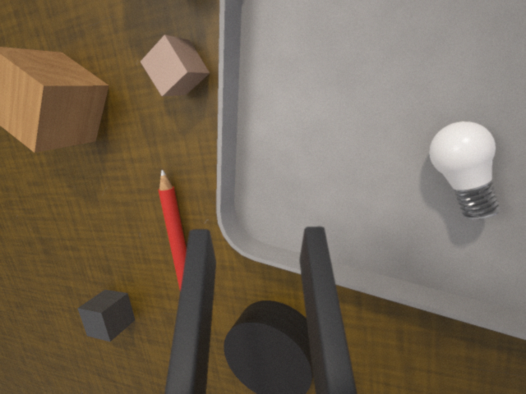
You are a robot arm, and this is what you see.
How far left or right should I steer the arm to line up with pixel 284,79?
16 millimetres to the right.
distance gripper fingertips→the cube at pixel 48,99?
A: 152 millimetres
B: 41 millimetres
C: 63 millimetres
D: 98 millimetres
A
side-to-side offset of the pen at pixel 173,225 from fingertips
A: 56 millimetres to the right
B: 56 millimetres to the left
B
